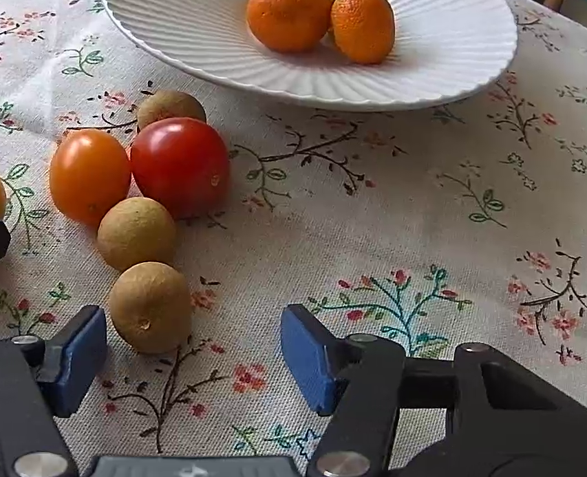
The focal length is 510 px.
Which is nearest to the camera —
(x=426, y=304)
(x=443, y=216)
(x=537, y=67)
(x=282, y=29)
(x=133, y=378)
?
(x=133, y=378)

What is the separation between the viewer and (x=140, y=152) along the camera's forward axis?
17.2 centimetres

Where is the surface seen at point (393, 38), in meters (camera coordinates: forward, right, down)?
(0.223, 0.049, -0.090)

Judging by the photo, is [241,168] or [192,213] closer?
[192,213]

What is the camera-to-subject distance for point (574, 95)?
0.277m

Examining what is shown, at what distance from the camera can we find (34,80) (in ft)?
0.723

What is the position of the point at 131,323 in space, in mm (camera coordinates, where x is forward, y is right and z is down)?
(143, -46, 25)

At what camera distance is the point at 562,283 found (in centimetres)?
19.1

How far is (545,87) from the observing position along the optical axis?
0.273m

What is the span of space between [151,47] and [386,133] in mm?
108

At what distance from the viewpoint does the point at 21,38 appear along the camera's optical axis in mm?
238

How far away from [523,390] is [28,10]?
1.015 ft

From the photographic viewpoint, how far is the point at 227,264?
0.178 meters

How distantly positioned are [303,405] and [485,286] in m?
0.082

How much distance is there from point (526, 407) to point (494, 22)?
210 mm

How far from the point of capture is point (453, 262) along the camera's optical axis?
7.43 inches

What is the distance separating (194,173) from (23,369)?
10.5cm

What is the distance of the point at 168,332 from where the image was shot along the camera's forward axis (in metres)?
0.147

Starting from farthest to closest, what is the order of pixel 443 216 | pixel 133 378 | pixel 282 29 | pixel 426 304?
pixel 282 29 > pixel 443 216 > pixel 426 304 > pixel 133 378

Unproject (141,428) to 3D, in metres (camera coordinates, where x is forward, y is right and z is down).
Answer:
(0.142, -0.043, 0.058)

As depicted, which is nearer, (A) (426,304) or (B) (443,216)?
(A) (426,304)

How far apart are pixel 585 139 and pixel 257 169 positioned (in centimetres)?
19.0

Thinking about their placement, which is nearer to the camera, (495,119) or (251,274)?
(251,274)
